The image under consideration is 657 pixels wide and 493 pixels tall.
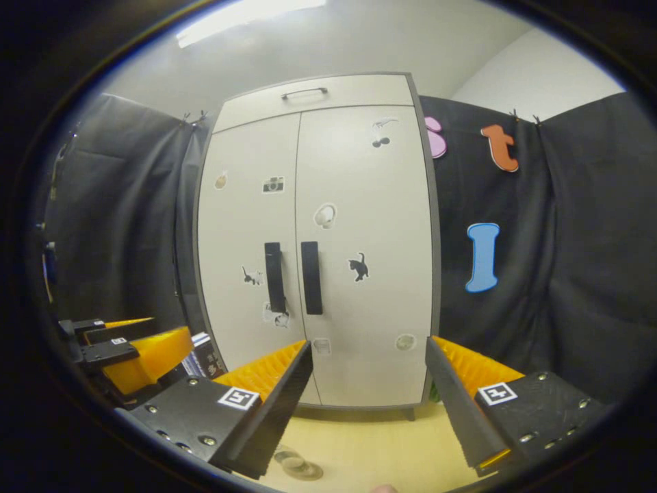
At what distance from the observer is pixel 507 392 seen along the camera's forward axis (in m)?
0.047

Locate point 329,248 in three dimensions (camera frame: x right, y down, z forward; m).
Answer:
(0.002, 0.004, 0.395)

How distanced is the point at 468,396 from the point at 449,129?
972mm

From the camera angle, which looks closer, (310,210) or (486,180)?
(310,210)

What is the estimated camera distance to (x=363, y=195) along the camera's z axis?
1.256 ft

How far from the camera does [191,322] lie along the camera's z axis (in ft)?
2.377

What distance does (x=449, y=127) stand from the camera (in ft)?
2.199

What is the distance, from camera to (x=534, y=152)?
0.573m

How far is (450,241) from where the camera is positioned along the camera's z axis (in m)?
0.712

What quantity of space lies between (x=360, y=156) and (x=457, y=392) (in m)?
0.419

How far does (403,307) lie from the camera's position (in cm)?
37.2

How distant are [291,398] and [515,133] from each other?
1.222 metres

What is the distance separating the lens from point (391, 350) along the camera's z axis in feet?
1.243

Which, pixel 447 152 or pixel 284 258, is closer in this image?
pixel 284 258

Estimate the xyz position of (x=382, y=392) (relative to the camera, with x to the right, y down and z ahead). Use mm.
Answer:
(108, 380, 387)

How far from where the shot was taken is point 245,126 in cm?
43.4

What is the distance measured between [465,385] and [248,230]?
43.8 centimetres

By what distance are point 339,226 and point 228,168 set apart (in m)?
0.305

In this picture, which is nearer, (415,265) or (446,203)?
(415,265)

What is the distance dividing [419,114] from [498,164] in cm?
56.8

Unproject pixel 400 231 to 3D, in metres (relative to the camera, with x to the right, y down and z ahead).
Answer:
(0.127, -0.030, 0.371)
